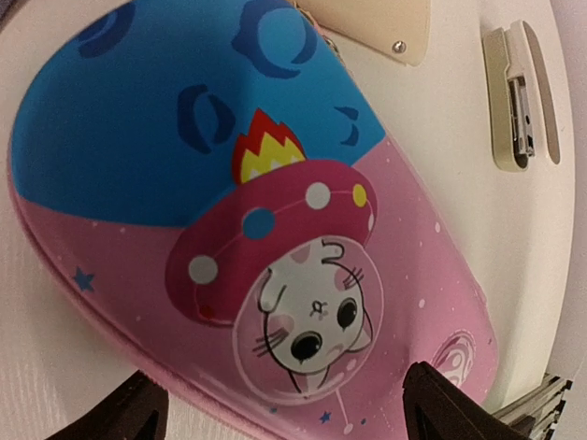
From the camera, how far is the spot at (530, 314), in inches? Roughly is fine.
9 inches.

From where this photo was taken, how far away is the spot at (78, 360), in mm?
86 millimetres.

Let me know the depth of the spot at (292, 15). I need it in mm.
69 millimetres.

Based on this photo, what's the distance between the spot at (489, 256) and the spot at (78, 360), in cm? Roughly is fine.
22 centimetres.

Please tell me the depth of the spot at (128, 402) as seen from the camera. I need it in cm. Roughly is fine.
7 centimetres.

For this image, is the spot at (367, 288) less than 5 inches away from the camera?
Yes.

